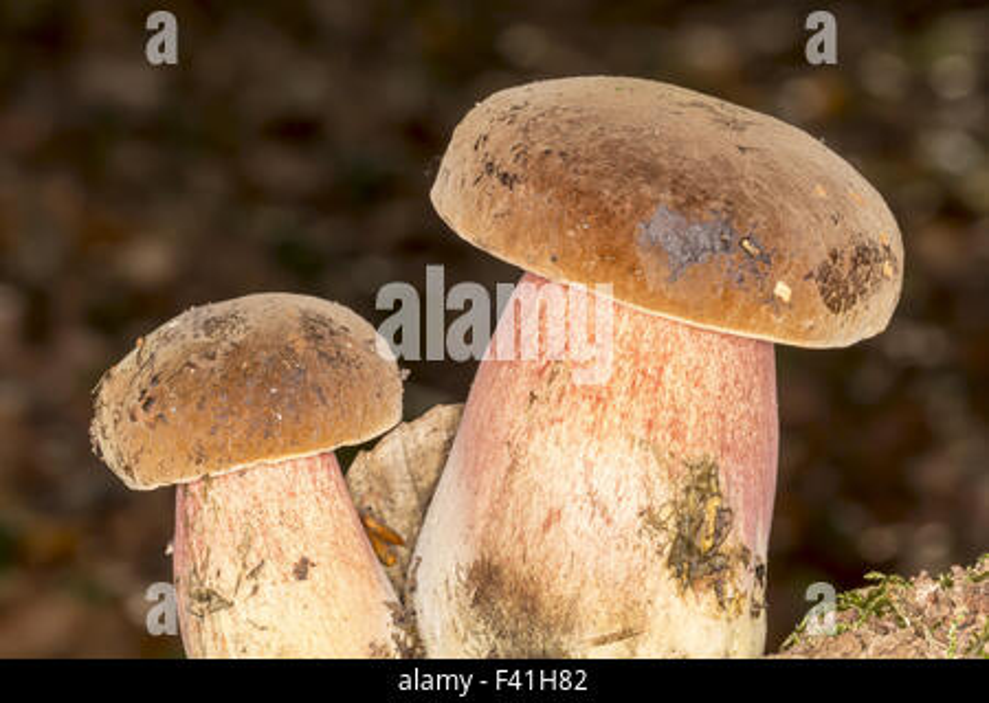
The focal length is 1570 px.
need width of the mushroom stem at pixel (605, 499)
approximately 8.3 cm
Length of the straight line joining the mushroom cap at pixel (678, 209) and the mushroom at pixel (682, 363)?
approximately 4.2 cm
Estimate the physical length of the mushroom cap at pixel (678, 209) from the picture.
approximately 9.3 cm
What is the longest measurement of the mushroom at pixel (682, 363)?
approximately 12.1 cm
